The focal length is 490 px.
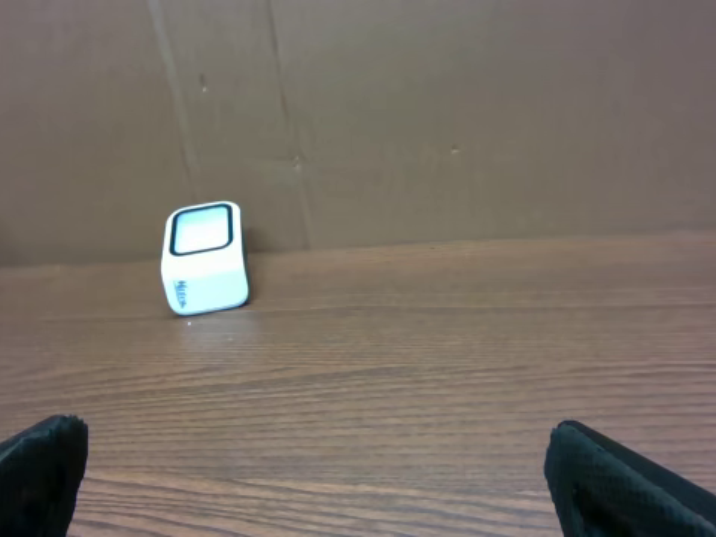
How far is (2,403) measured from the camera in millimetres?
429

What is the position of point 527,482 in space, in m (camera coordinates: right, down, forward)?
(0.103, 0.132, 0.306)

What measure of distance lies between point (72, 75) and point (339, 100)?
0.364m

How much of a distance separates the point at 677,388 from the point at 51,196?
80.2 cm

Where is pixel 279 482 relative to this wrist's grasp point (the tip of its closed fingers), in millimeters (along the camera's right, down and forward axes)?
(-45, 110, 227)

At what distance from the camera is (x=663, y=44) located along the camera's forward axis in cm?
53.0

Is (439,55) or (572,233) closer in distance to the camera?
(439,55)

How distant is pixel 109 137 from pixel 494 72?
0.511 metres

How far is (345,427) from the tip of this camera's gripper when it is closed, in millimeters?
282

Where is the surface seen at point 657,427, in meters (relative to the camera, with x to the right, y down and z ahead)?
(0.198, 0.106, 0.337)

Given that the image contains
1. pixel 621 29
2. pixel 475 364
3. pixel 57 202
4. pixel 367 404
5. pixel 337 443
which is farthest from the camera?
pixel 57 202

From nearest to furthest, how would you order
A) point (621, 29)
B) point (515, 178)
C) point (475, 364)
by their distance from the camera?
1. point (475, 364)
2. point (621, 29)
3. point (515, 178)

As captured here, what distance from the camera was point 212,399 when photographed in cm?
40.7

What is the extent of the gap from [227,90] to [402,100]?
0.721ft

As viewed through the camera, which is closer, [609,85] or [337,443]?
[337,443]

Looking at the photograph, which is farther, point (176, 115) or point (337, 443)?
point (176, 115)

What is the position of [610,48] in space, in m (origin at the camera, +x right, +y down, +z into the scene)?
(0.269, -0.235, 0.536)

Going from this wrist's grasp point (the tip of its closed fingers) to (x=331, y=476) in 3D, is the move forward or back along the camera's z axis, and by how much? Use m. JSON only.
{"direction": "forward", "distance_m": 0.229}

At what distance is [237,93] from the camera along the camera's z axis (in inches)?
23.68

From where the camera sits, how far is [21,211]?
2.366ft

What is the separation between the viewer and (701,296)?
0.473 m

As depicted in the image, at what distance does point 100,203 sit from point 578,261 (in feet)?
2.142

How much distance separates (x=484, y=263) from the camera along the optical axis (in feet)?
1.909

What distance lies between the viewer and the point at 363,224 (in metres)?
0.663

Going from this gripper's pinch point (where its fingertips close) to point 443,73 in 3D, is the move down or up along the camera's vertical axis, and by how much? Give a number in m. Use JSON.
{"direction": "up", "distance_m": 0.259}

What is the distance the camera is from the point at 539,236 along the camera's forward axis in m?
0.639

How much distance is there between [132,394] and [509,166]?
49.1 cm
